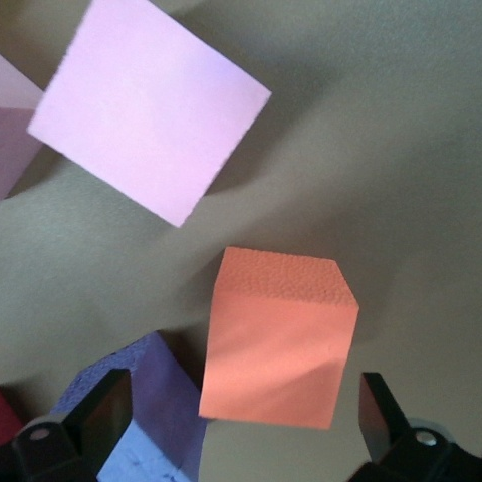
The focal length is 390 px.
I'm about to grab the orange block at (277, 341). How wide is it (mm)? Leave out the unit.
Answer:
58
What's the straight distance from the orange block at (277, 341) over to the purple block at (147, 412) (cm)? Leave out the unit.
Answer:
7.7
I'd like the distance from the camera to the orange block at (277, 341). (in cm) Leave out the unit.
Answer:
16.0
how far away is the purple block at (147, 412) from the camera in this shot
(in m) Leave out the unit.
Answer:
0.184
